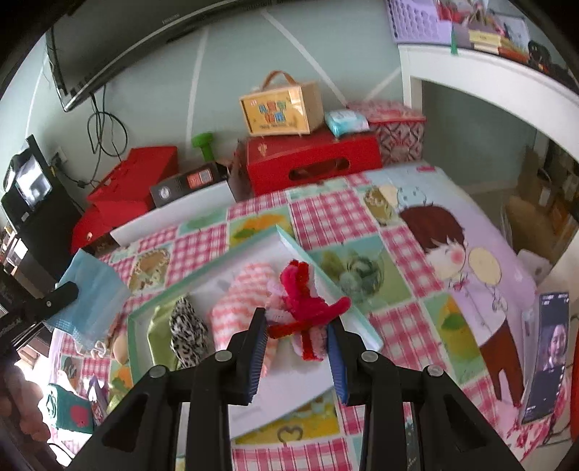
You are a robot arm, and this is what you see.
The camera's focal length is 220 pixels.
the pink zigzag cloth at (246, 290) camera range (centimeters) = 26.3
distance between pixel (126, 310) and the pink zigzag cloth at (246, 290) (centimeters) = 28.5
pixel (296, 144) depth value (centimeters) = 51.3
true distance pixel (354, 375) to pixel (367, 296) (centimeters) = 20.7
